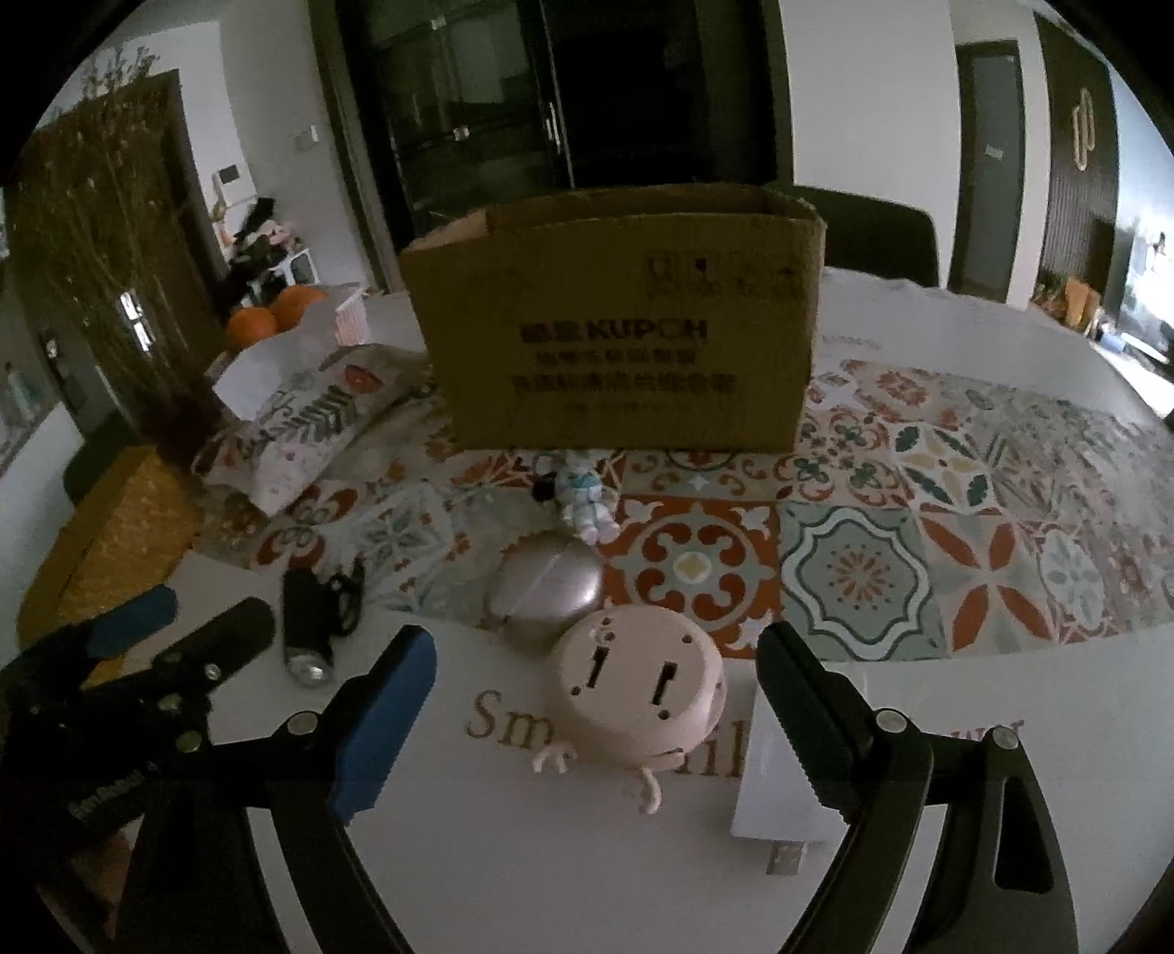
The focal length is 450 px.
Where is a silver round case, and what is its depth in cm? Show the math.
Position in the image: (547, 587)
Edges: (492, 629), (592, 548)
Size in pixels = √((592 − 492)² + (629 − 548)²) = 129 px
True size ≈ 6.0 cm
Depth = focal length × true size ÷ size in pixels = 450 × 6.0 ÷ 129 = 20.9 cm
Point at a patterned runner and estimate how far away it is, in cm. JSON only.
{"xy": [917, 514], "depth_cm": 22.5}
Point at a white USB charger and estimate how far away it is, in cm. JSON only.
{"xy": [781, 789], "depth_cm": 13.2}
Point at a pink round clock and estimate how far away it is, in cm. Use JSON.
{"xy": [637, 690], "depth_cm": 15.2}
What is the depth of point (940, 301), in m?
0.451
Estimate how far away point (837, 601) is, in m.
0.199
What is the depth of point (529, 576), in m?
0.201
